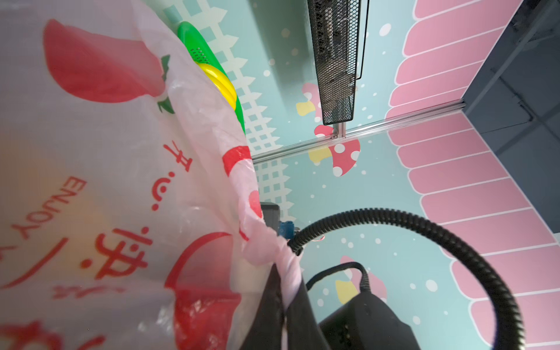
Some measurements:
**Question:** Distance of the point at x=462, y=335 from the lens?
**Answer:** about 54.9 cm

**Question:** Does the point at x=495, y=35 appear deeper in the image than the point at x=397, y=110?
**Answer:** no

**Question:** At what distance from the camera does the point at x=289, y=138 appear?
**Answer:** about 89.6 cm

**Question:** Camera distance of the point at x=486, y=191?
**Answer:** about 67.9 cm

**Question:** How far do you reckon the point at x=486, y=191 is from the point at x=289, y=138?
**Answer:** about 74.1 cm

